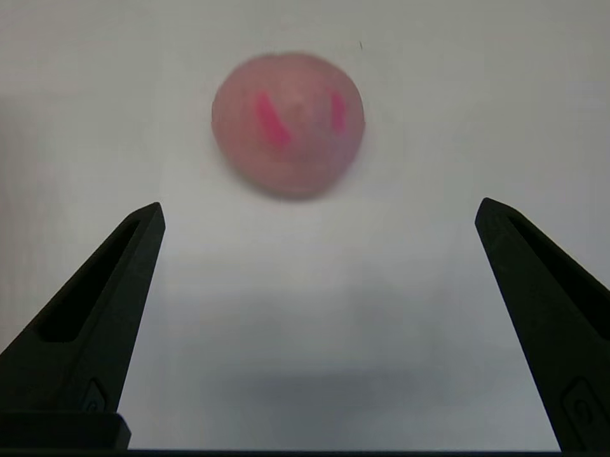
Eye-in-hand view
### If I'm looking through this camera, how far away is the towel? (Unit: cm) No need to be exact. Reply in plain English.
No towel in view, so I can't say.

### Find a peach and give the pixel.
(288, 124)

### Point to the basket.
I don't see any basket in this image.

